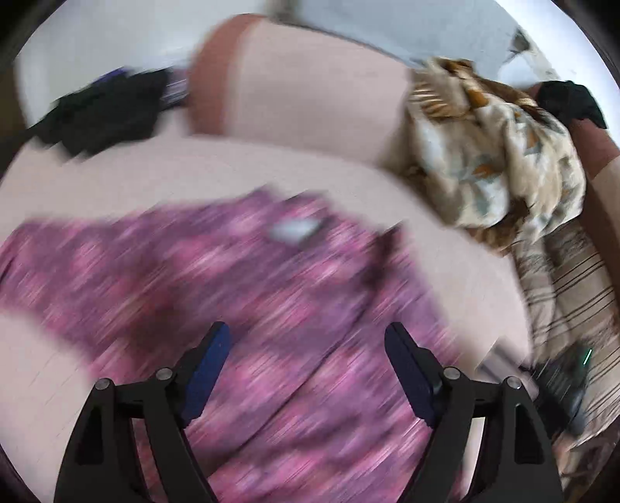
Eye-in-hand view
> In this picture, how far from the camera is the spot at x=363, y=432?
19.8 centimeters
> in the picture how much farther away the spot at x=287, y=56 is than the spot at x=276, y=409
10.4 centimeters
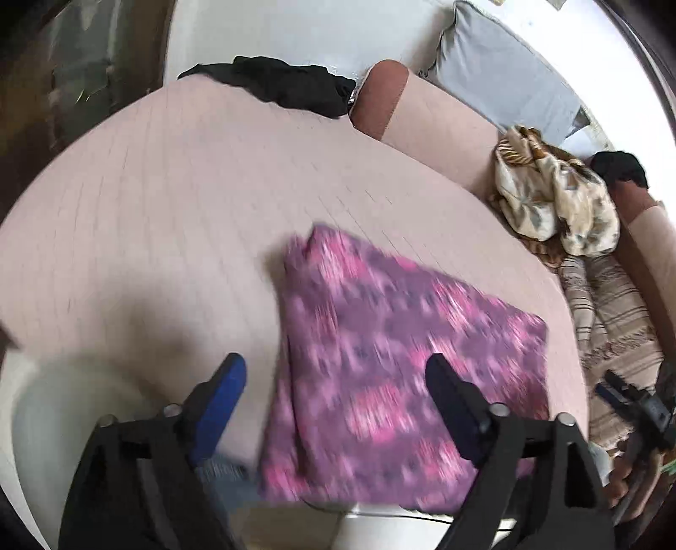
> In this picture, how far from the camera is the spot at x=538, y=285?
52.9 centimeters
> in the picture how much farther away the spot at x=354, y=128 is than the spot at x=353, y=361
35.8 centimeters
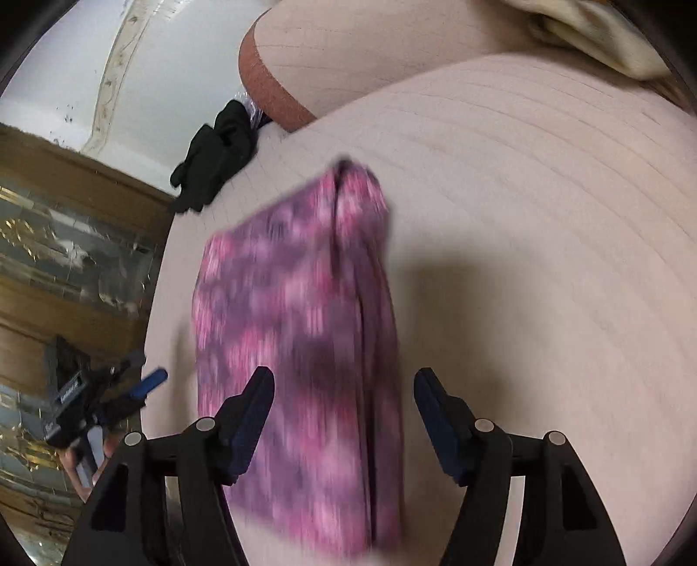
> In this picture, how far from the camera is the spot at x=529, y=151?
12.3 centimeters
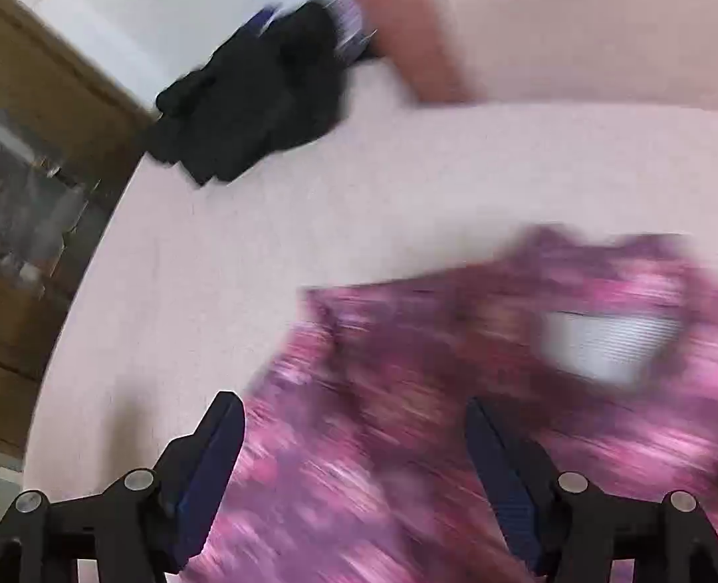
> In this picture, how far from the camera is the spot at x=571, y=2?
18.4 centimeters
